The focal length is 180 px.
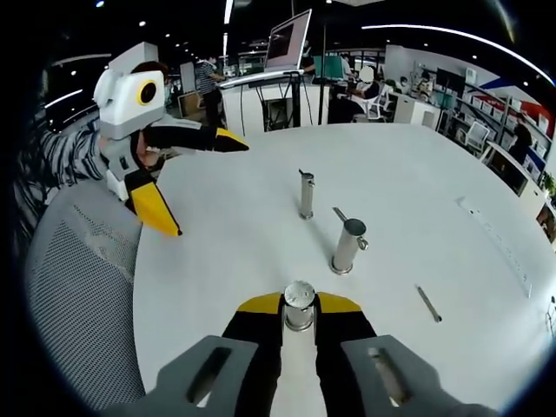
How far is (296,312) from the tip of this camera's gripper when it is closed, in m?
0.015

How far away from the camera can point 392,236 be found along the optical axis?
214 mm

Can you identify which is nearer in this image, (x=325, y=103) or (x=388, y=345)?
(x=388, y=345)

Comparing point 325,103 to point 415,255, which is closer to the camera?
point 415,255

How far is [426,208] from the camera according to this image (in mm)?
252

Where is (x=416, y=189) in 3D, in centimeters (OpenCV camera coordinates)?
(24.3, -4.4, 28.9)

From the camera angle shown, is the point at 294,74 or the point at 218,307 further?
the point at 294,74

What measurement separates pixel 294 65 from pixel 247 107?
1.511 m

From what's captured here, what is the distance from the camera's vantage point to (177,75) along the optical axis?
3043 mm

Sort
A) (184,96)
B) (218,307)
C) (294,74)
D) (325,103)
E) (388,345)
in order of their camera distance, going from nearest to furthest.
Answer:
(388,345) → (218,307) → (294,74) → (325,103) → (184,96)

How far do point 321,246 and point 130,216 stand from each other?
1.020ft

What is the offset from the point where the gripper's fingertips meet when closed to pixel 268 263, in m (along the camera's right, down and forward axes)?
(-0.026, -0.006, 0.069)

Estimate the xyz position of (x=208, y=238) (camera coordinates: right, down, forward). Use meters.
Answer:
(-0.103, 0.033, 0.219)

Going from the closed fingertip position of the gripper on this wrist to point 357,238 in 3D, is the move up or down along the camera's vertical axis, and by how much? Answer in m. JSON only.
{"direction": "up", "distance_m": 0.041}

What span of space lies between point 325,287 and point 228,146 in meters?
0.196

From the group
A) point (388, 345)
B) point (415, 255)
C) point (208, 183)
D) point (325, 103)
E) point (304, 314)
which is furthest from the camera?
point (325, 103)

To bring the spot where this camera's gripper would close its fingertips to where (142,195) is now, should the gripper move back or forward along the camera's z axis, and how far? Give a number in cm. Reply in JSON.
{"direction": "back", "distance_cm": 1.9}

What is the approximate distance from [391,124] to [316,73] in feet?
4.236

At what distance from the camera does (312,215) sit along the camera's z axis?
24.0 centimetres

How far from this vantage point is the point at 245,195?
11.10 inches

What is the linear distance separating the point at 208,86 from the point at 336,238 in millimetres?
3675

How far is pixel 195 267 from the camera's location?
189 mm

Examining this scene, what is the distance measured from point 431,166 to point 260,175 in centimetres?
43.2

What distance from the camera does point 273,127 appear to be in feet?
8.420

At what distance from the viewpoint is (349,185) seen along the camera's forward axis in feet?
0.969

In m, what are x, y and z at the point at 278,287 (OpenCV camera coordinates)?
(-0.011, 0.075, 0.173)

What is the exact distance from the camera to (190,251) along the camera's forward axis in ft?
0.671
